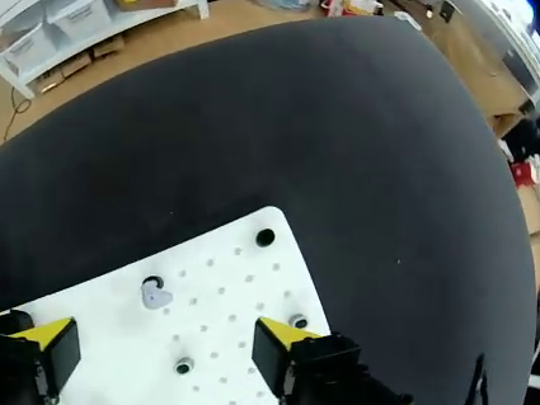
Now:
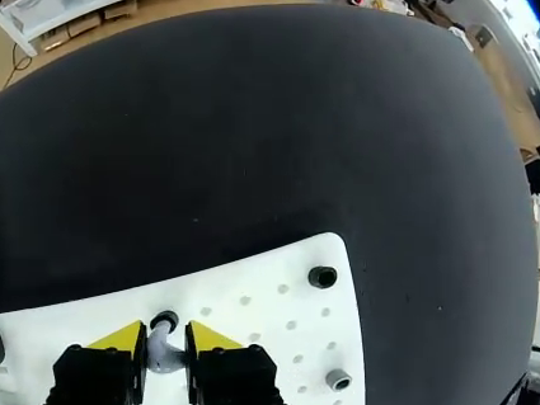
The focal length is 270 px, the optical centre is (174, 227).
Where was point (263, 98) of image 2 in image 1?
[212, 117]
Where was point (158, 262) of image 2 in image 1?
[145, 244]
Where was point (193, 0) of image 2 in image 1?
[175, 29]
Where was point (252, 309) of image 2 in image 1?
[216, 268]
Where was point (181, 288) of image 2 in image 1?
[160, 260]
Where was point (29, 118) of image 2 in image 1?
[43, 153]
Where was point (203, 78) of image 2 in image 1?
[168, 109]
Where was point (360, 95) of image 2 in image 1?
[293, 98]
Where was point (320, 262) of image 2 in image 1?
[264, 227]
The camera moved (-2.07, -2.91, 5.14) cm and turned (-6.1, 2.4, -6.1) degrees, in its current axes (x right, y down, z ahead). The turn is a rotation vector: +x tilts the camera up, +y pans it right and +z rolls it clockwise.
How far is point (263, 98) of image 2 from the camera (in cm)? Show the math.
Same point in image 1: (212, 117)
Lens distortion: too large to triangulate
Depth by eye ~ 14.1 cm
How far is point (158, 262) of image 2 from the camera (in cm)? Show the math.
Same point in image 1: (145, 244)
Lens distortion: small
With the camera's turn undone = (145, 244) rotated by (6.1, -2.4, 6.1) degrees = (133, 211)
Parallax in y = 211 - 262 = -51 px
Pixels from centre = 211 - 227 = -16 px
Depth = (focal length * move down - pixels from centre * move ahead) / parallax = (270 * (-2.91) - (-16) * 5.14) / (-51) = (-785.7 - (-82.24)) / (-51) = -703.46 / (-51) = 13.8 cm
